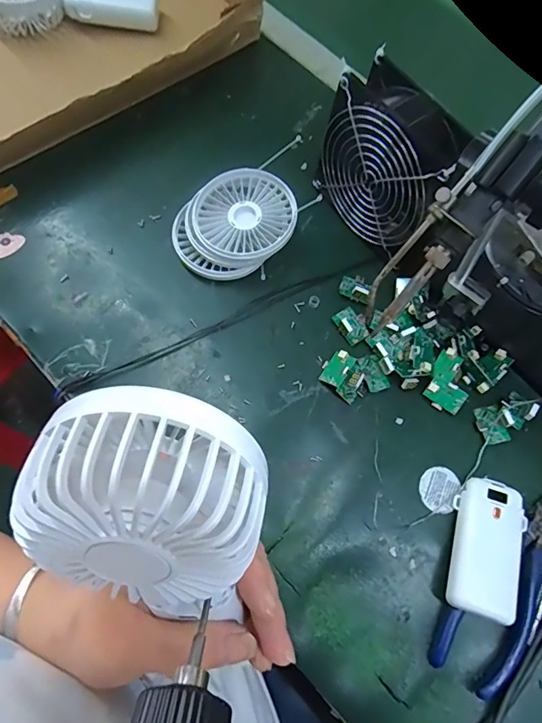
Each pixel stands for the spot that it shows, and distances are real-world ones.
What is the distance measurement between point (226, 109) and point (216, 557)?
45.4 centimetres

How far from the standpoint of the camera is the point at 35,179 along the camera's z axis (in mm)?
427

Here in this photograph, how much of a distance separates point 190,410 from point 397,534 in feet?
0.814

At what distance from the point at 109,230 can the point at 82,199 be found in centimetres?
4.4

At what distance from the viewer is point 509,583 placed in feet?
1.028

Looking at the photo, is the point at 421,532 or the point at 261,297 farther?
the point at 261,297

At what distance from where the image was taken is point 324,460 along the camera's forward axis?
35.3 centimetres

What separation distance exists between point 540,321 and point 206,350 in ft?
0.923

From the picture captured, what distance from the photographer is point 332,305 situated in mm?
398

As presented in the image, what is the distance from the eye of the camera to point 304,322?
1.287 ft

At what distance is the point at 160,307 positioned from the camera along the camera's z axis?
0.387 m

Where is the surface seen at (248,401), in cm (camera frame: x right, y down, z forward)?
(-1.9, 3.3, 36.8)

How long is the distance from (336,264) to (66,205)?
0.259m

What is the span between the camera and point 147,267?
0.401 m

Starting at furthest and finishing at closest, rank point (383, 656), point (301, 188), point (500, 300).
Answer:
point (301, 188), point (500, 300), point (383, 656)

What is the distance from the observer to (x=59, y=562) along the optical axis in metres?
0.151

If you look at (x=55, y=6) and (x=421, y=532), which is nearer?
(x=421, y=532)

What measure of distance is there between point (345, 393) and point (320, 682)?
205mm

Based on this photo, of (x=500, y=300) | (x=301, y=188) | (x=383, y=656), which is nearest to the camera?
(x=383, y=656)

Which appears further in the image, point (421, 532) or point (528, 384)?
point (528, 384)

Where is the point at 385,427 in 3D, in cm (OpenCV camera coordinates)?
(9.3, 5.4, 36.1)

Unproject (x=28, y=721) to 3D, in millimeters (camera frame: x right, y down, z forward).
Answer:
(-108, 160, 198)

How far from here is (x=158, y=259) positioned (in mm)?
403
